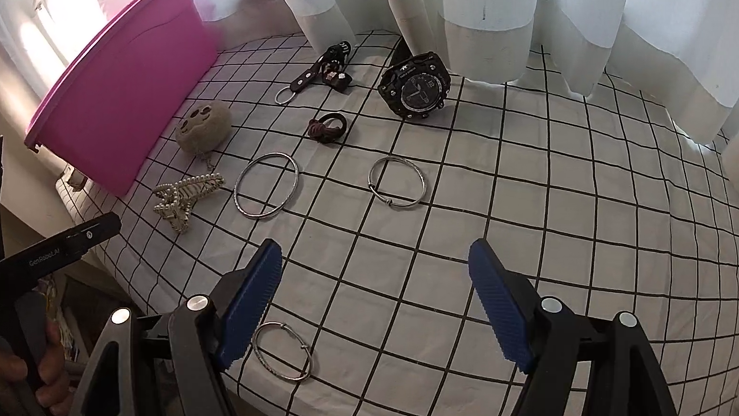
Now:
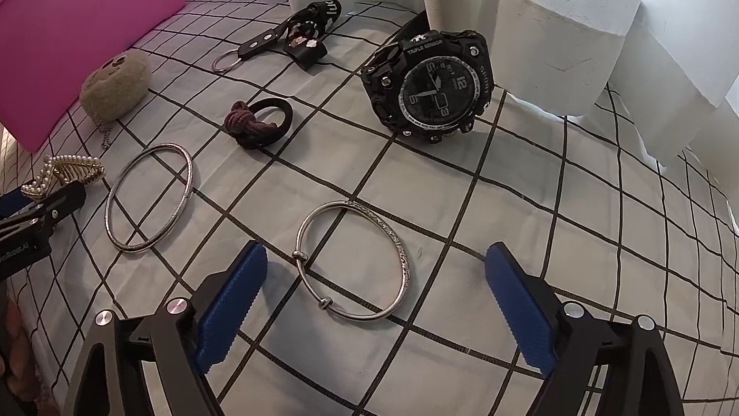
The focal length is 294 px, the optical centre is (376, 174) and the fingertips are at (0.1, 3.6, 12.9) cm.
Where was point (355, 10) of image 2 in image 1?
[358, 42]
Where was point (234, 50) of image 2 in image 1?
[286, 87]
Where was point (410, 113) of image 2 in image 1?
[408, 105]
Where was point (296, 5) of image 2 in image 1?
[318, 49]
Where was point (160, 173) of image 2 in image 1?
[271, 170]
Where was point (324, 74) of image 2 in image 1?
[355, 93]
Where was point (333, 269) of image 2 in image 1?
[388, 188]
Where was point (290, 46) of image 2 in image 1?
[327, 79]
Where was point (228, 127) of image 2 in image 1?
[312, 134]
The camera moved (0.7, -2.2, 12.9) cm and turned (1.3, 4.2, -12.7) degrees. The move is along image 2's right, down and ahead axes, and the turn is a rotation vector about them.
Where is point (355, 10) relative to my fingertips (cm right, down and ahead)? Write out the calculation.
Same point in image 1: (358, 42)
Lens distortion: too large to triangulate
Depth ≈ 24.5 cm
Right of the camera ≈ -1.9 cm
Down from the camera ≈ -15.4 cm
Offset = (right, down, depth) − fingertips = (-1.9, -15.4, 24.5) − (0.1, 3.6, 12.9) = (-2.0, -19.0, 11.6) cm
Is that point where the fingertips would close? no
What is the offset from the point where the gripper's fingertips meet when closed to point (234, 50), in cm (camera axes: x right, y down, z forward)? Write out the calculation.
Same point in image 1: (286, 87)
Lens distortion: too large to triangulate
Depth ≈ 20.8 cm
Right of the camera ≈ -11.8 cm
Down from the camera ≈ -10.3 cm
Offset = (right, down, depth) − fingertips = (-11.8, -10.3, 20.8) − (0.1, 3.6, 12.9) = (-11.9, -13.9, 7.9) cm
Is that point where the fingertips would close? no
